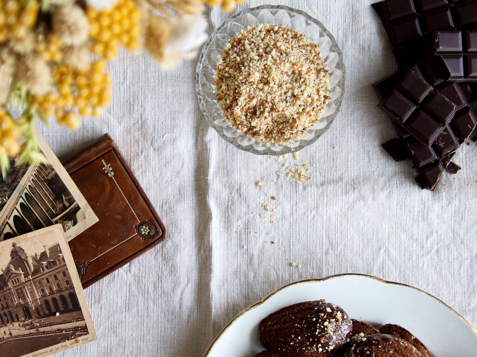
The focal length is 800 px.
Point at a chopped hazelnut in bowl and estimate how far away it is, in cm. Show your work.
Location: (270, 79)
Endpoints: (232, 143), (310, 16)
Apparent span = sqrt((310 - 232)**2 + (143 - 16)**2) = 149 px
Physical span ~ 11.2 cm
Depth = focal length * physical span / apparent span = 800 * 11.2 / 149 = 60.1 cm
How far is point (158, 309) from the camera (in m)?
0.64
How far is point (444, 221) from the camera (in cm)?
64.7
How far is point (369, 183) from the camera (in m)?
0.64
